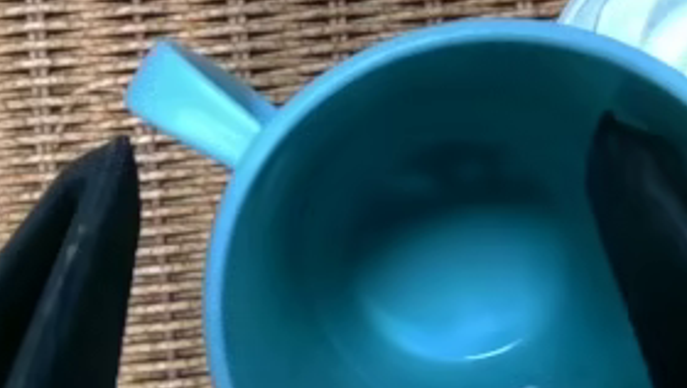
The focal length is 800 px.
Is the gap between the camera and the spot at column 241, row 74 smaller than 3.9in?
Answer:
no
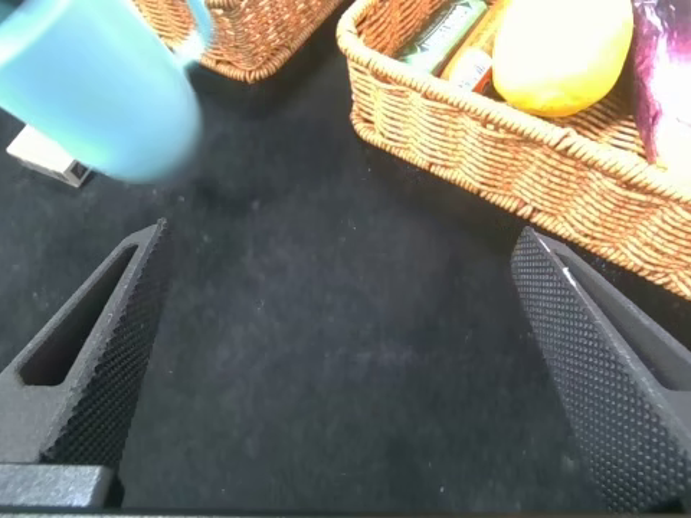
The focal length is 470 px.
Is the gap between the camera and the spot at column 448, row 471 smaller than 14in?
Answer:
yes
